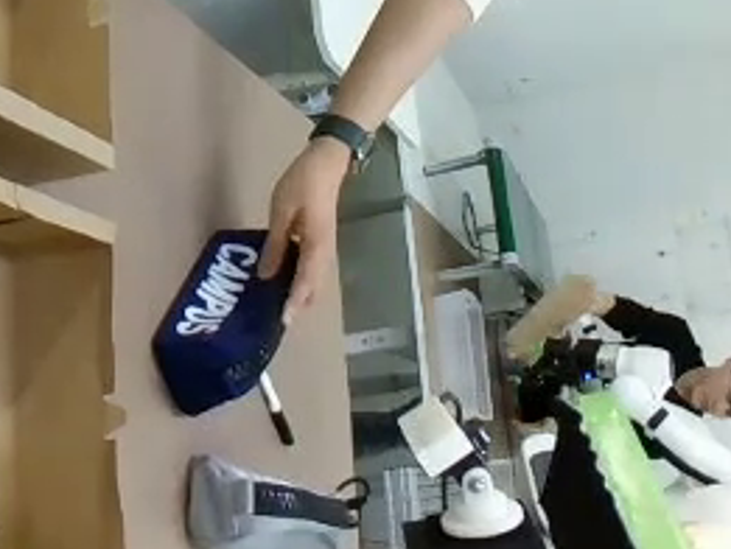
distance from camera to the pouch at <219, 323>: 0.9 meters
camera range to the point at <527, 130>: 4.2 meters
estimated depth of the case at <259, 502>: 0.9 meters
the point at <309, 57> observed depth: 1.6 meters
depth at the point at <376, 186>: 2.1 meters
the point at <505, 88> depth (from camera): 4.2 meters
